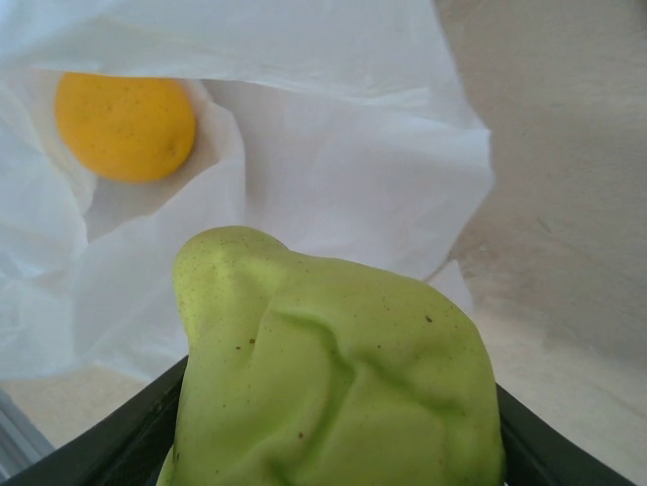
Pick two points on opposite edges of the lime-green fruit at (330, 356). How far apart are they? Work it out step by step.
Physical size ~ 6.1 cm
Edges: (189, 356), (487, 356)
Size in pixels = 487 - 189 = 298 px
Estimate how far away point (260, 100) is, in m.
0.25
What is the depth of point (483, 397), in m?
0.07
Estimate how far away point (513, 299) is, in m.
0.17
